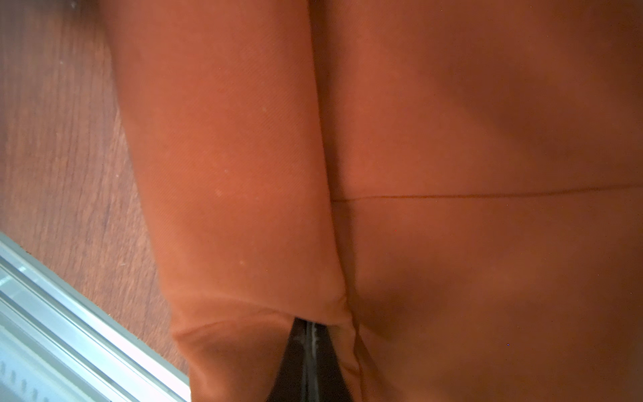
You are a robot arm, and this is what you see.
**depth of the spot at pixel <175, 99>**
7.0 centimeters

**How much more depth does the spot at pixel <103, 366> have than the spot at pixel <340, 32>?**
7.6 centimeters

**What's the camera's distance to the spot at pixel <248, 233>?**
8.2 centimeters

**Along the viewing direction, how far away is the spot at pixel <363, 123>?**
7.5 centimeters

